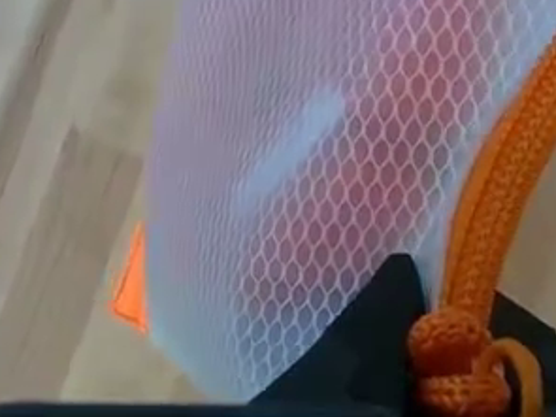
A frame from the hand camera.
Operator: Please tell me the depth of pixel (x=97, y=68) as seen from the camera.
Robot: It's roughly 286 millimetres from the lens.
Operator: Give me the depth of pixel (x=138, y=82).
Robot: Depth: 278 millimetres.
Operator: How far into the scene is pixel (x=61, y=297), counting from the camera?
Robot: Maybe 285 millimetres.
Operator: Depth-wise, pixel (x=477, y=408) or pixel (x=17, y=40): which comes first?
Robot: pixel (x=477, y=408)
Operator: camera to pixel (x=10, y=159) distance pls
Robot: It's 300 millimetres away.
Operator: How far does the camera sit from pixel (x=14, y=34)?
Robot: Around 304 millimetres.
